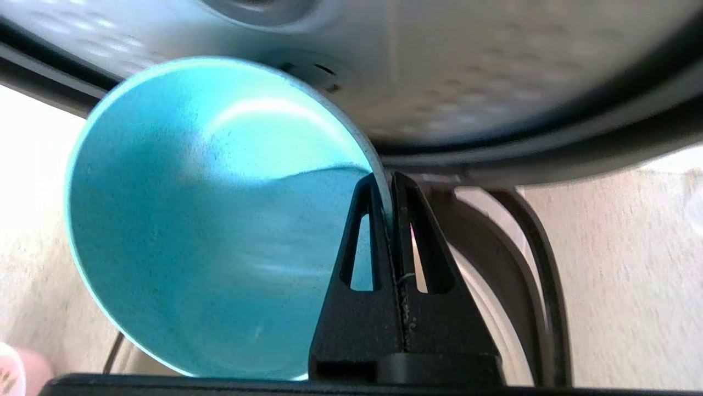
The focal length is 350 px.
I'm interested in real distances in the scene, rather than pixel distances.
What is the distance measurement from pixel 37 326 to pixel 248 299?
1.466 ft

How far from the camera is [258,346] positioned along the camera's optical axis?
0.159 meters

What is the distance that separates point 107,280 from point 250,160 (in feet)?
0.258

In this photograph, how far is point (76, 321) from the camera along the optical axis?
433mm

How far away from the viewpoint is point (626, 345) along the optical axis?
34.0cm

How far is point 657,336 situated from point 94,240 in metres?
0.464

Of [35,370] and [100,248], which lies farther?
[35,370]

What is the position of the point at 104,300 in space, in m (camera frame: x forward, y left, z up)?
(0.142, 0.101, -0.041)

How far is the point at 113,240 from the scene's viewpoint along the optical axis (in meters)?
0.153

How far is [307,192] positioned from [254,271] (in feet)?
0.157

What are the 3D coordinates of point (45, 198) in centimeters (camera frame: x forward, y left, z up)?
(52.5, 46.2, 0.3)

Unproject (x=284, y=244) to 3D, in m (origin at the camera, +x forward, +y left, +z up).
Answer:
(0.176, 0.034, -0.022)

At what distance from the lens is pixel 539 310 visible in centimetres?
22.3

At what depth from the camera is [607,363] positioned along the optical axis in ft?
1.103

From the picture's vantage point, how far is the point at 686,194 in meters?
0.384

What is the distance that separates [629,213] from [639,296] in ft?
0.301

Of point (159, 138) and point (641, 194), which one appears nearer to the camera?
point (159, 138)

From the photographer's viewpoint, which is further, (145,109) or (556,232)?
(556,232)

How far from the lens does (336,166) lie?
162 millimetres

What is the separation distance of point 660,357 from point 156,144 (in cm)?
45.5

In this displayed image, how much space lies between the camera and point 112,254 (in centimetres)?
15.1
